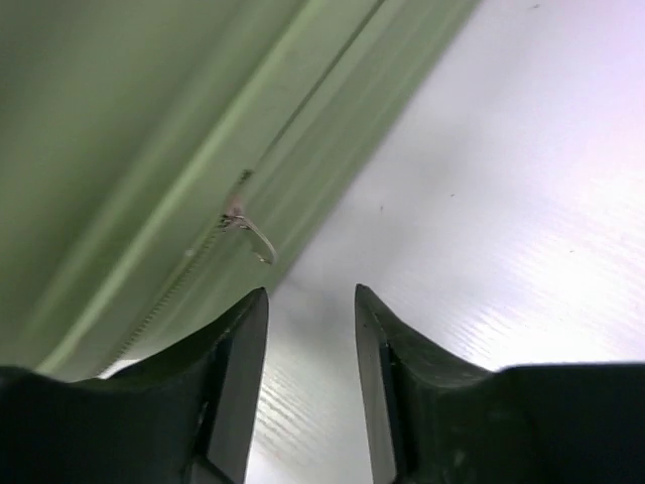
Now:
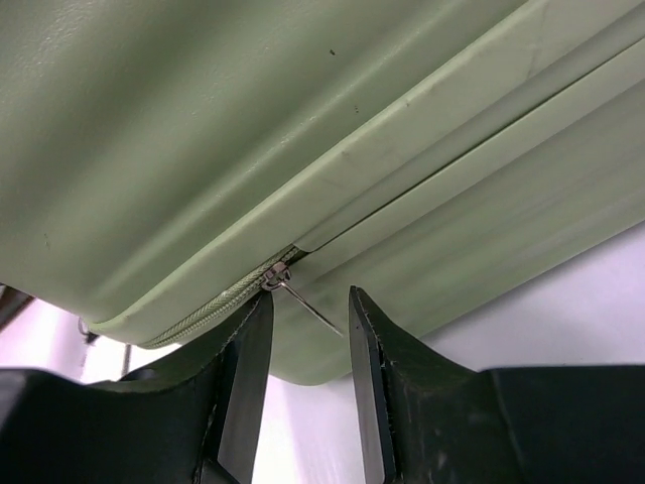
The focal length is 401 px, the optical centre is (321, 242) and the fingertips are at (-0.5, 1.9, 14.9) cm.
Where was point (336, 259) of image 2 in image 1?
[274, 166]
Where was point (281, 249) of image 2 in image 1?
[238, 178]
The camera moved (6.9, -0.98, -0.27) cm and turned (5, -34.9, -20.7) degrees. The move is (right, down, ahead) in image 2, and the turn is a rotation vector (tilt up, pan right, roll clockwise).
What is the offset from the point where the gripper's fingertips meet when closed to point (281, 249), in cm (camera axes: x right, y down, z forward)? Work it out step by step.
Same point in image 1: (238, 178)
Lens distortion: small
With the camera's turn undone = (238, 178) rotated by (-5, 34.9, 20.7) degrees = (511, 230)
Shift in x = 511 - 281 = 230 px
Pixels from centre = 511 - 321 = 190 px
Depth = (focal length * move right - pixels from centre * move ahead) / shift = (401 * 6.9 - 190 * (-0.27)) / 230 = (2766.9 - (-51.3)) / 230 = 2818.2 / 230 = 12.3 cm
Right of the camera = (x - centre x) * depth / focal length = (281 - 321) * 12.3 / 401 = -1.2 cm
Down from the camera = (y - centre y) * depth / focal length = (249 - 242) * 12.3 / 401 = 0.2 cm
From the fingertips = (right, down, depth) - fingertips = (-1.2, 0.2, 12.3) - (-0.5, 1.9, 14.9) = (-0.7, -1.7, -2.6) cm
Would the fingertips close on that exact spot? no
